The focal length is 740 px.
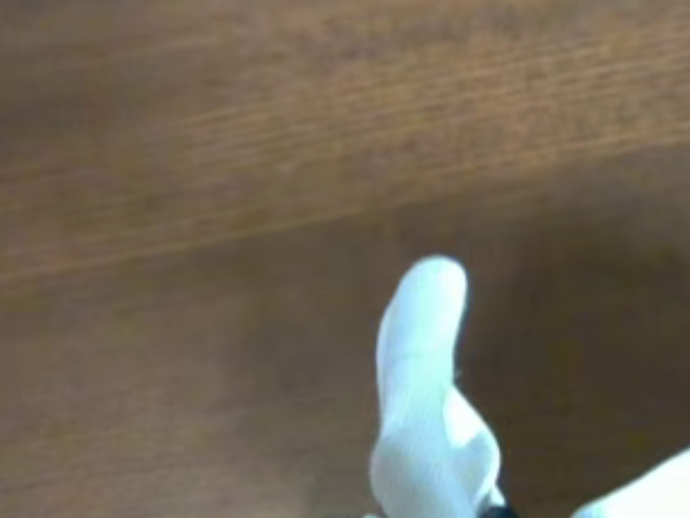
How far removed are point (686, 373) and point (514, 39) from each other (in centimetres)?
9.7

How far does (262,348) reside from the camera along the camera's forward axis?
0.20 metres

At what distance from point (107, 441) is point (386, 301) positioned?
0.287 feet

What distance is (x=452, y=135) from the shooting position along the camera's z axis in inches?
7.55

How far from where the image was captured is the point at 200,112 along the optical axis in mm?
210

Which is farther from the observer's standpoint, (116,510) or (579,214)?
(116,510)

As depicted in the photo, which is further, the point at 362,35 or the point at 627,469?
the point at 362,35

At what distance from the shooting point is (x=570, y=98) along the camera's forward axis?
0.18m

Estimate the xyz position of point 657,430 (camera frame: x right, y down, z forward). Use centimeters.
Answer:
(7.9, 4.4, 17.7)

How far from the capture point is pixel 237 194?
20.7 centimetres

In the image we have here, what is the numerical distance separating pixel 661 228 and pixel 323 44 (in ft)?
0.33

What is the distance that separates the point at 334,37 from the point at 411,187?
0.147 feet

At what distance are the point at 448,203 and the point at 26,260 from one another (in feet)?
0.39

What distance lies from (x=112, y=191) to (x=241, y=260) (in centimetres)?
4.1

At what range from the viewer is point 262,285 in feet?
0.67

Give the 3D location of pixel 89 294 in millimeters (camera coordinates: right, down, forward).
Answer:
(-68, 10, 217)

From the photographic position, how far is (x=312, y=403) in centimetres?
20.0

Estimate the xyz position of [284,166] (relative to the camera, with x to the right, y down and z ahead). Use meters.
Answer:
(-0.015, -0.024, 0.204)

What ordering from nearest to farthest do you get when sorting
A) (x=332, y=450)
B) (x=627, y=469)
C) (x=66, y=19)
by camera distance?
(x=627, y=469) → (x=332, y=450) → (x=66, y=19)

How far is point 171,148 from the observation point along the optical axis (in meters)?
0.21

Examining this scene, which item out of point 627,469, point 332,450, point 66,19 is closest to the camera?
point 627,469

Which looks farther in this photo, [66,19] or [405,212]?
[66,19]

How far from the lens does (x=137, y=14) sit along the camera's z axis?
0.706 ft
